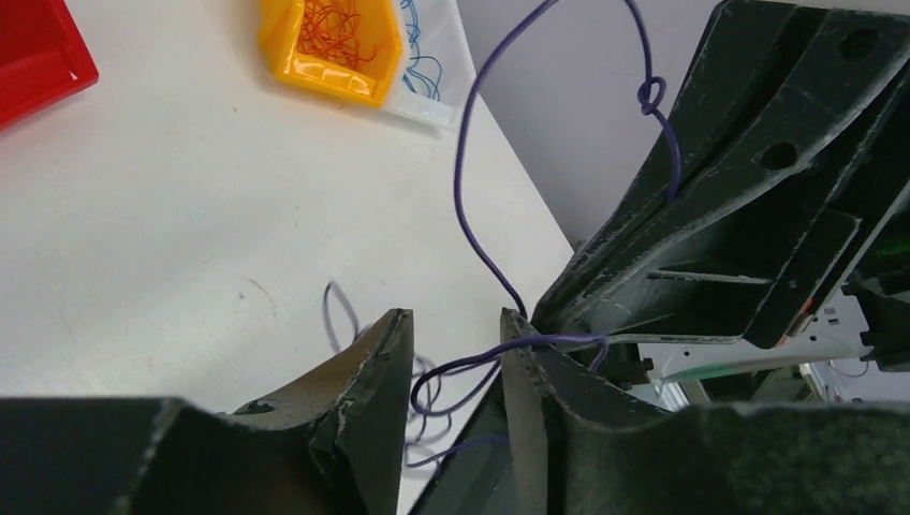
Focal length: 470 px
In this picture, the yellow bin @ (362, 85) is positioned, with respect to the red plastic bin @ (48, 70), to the right.
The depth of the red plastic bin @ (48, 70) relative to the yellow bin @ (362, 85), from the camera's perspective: closer.
